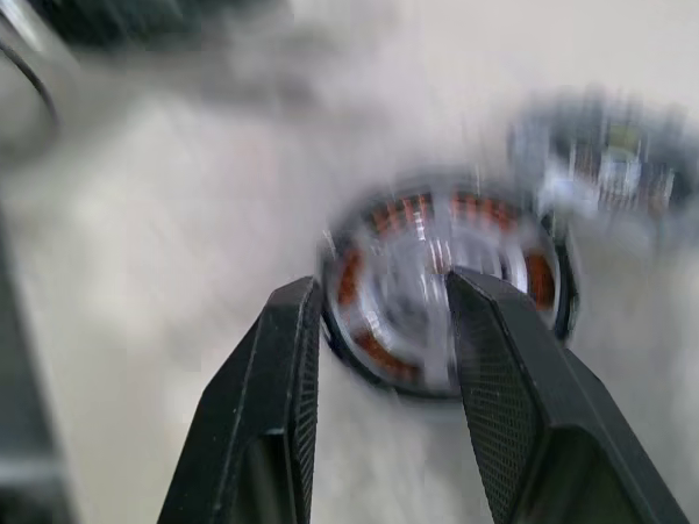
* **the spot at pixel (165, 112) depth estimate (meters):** 0.319
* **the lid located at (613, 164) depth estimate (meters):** 0.197
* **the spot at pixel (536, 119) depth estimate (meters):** 0.217
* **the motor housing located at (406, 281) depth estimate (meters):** 0.171
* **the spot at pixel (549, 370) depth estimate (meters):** 0.064
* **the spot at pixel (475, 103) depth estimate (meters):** 0.241
